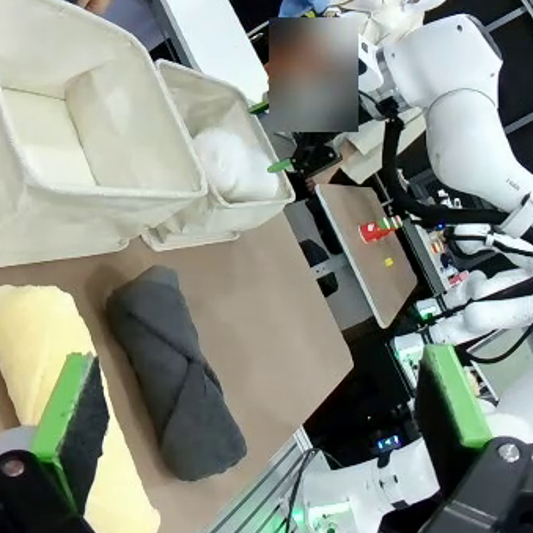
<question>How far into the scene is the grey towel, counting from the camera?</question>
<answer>Approximately 524 mm.</answer>
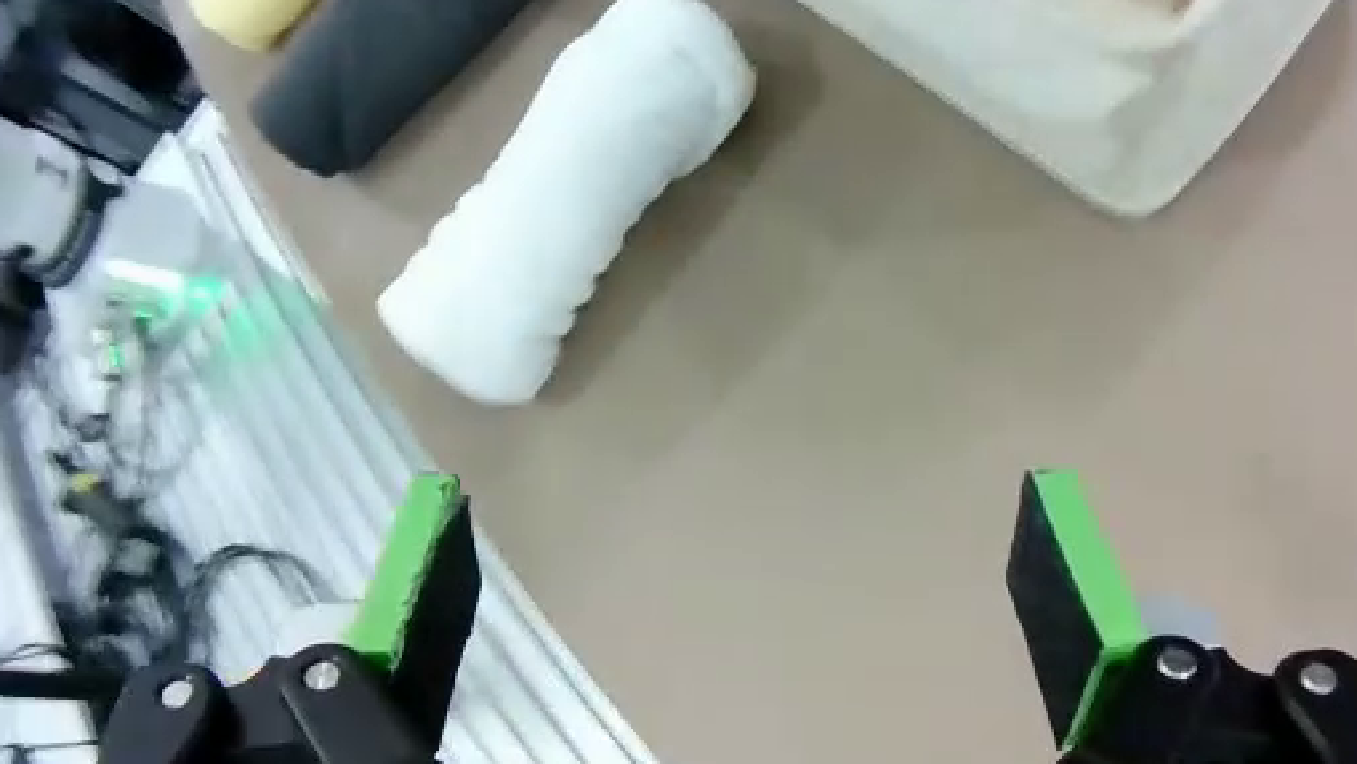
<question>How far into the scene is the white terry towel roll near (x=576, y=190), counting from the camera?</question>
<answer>Approximately 422 mm.</answer>
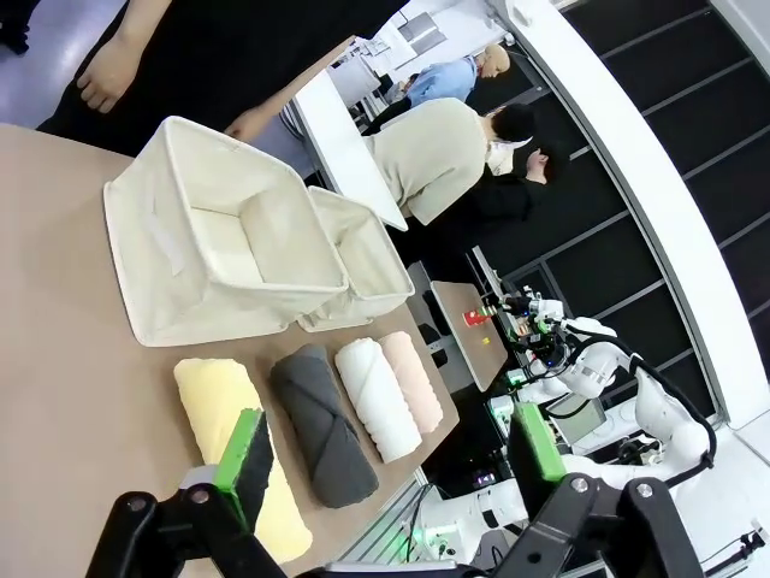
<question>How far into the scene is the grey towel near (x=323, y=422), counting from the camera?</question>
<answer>Approximately 523 mm.</answer>
